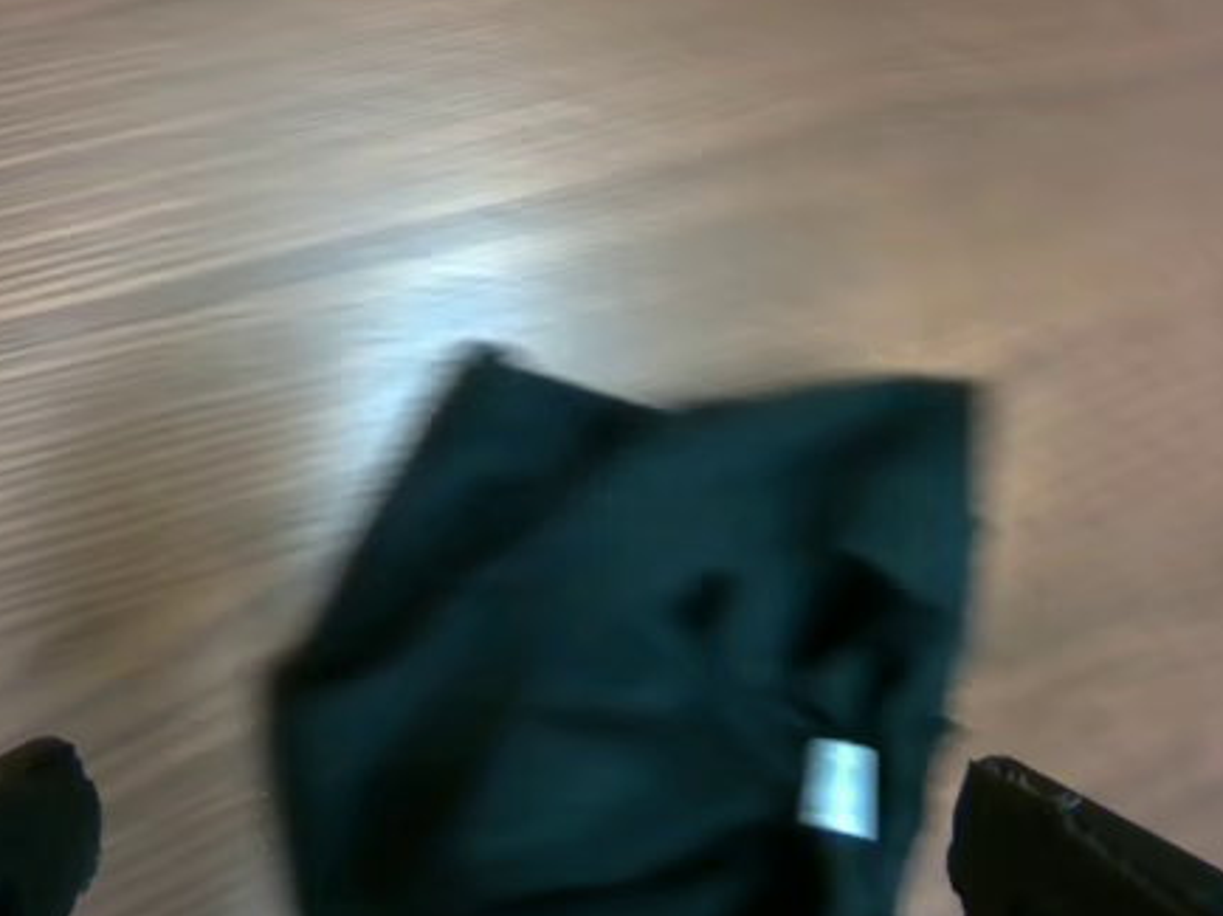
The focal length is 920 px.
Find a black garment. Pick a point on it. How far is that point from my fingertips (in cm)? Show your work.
Where the fingertips would meet: at (515, 791), depth ≈ 9.5 cm
Black garment: at (649, 596), depth ≈ 26.5 cm
Ahead = object depth − fingertip depth = 26.5 − 9.5 = 17.0 cm
Right of the fingertips ≈ 3.7 cm
Down from the fingertips ≈ 0.3 cm
Distance = √(ahead² + right² + down²) = √(17.0² + 3.7² + 0.3²) = 17.4 cm
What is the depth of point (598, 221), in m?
0.307
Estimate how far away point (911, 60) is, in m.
0.331
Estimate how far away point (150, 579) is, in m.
0.279
